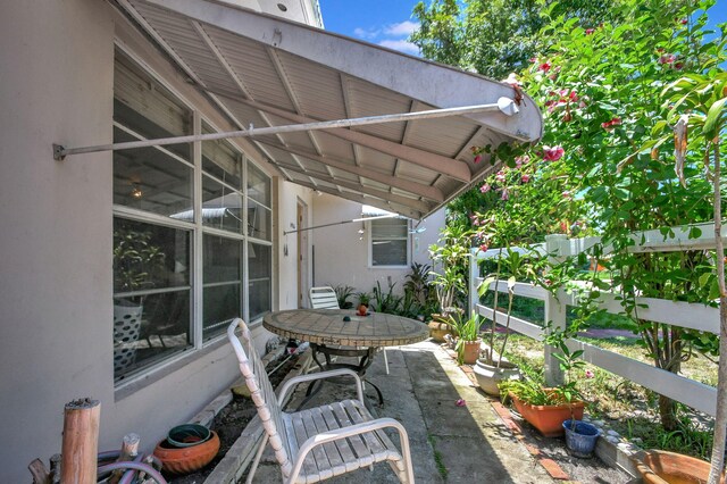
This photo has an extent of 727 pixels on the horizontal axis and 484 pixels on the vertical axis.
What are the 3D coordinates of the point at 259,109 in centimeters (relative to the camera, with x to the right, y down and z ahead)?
(-81, -104, 287)

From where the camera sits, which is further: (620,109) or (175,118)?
(175,118)

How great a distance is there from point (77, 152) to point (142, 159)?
2.65 feet

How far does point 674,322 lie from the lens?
2213mm

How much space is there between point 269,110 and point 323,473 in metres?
2.43

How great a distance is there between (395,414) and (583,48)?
124 inches

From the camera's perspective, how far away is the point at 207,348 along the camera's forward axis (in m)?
3.16

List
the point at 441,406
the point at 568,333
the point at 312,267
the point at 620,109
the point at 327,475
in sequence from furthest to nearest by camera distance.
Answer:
the point at 312,267 → the point at 441,406 → the point at 568,333 → the point at 620,109 → the point at 327,475

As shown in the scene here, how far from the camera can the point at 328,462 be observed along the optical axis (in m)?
1.62

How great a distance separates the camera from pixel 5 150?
138 cm

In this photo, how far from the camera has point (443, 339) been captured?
20.1ft

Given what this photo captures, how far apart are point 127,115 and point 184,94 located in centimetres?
74

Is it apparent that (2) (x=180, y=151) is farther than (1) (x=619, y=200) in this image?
Yes

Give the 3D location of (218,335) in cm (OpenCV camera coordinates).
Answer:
(-138, 89, 349)

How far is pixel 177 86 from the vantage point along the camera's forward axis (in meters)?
2.79

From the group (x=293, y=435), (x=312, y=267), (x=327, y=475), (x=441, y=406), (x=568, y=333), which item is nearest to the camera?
(x=327, y=475)

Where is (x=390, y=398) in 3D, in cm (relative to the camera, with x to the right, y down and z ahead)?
(27, 157, 368)

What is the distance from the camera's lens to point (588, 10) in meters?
9.06

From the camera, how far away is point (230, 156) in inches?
154

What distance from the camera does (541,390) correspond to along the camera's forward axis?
2.98m

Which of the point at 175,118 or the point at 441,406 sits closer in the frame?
the point at 175,118

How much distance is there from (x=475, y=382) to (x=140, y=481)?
11.7ft

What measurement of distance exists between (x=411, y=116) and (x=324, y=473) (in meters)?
1.60
